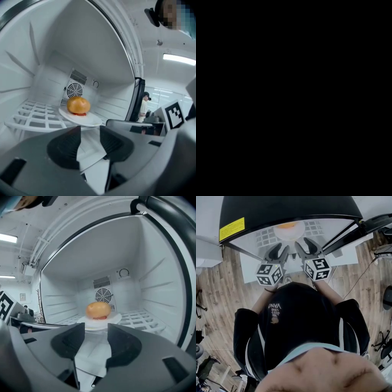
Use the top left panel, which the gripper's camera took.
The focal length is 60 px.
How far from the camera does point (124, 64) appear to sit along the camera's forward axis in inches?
7.24

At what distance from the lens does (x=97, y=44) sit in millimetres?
130

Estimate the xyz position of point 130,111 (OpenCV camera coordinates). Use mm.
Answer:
(161, 64, 264)

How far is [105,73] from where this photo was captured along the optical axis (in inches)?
10.85

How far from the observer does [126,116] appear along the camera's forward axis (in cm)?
26.4

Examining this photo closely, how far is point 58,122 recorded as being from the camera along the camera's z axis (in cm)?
10.1

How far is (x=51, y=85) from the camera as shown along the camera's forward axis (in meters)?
0.181

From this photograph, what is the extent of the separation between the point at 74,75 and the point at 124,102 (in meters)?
0.274

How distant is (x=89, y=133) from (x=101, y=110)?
0.176 meters

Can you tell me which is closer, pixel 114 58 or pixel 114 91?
pixel 114 58

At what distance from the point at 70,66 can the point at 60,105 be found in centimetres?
18.1

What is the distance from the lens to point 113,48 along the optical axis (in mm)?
132

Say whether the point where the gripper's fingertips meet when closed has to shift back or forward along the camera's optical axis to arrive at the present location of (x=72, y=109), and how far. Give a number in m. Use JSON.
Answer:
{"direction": "forward", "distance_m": 0.049}

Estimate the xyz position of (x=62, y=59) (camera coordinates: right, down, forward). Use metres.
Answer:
(-0.145, -0.164, 0.185)

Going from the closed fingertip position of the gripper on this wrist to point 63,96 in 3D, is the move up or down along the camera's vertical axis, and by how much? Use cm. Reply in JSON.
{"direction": "up", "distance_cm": 6.3}

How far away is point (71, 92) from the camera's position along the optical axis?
0.807ft

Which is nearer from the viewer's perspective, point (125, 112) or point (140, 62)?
point (125, 112)

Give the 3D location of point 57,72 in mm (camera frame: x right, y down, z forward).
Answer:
(-160, -106, 187)

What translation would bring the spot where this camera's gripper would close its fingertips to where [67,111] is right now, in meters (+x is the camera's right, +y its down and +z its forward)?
(-0.089, -0.010, 0.053)

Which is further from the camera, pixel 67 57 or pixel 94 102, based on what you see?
pixel 94 102

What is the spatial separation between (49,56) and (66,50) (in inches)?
2.81

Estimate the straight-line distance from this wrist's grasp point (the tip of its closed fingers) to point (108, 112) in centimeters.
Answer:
21.7

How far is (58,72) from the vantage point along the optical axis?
18.9 centimetres

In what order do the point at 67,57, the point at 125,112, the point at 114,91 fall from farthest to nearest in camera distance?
1. the point at 114,91
2. the point at 125,112
3. the point at 67,57

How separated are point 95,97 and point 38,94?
0.300m

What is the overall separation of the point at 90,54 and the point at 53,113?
0.744 ft

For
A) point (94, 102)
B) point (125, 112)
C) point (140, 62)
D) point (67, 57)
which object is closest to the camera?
point (67, 57)
